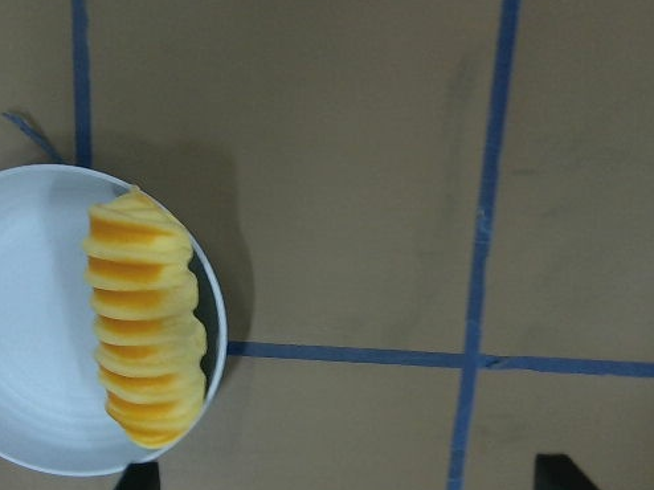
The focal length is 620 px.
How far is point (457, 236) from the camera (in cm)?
38.3
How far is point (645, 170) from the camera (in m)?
0.367
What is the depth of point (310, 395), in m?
0.411
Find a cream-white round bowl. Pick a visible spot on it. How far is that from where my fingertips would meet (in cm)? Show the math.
Where the fingertips would meet: at (343, 472), depth ≈ 16.0 cm
Cream-white round bowl: at (1, 342), depth ≈ 41.3 cm
Forward = object depth - fingertip depth = 41.3 - 16.0 = 25.3 cm
Right of the fingertips ≈ -21.0 cm
Down from the fingertips ≈ 0.4 cm
Straight-line distance = √(forward² + right² + down²) = √(25.3² + (-21.0)² + 0.4²) = 32.9 cm
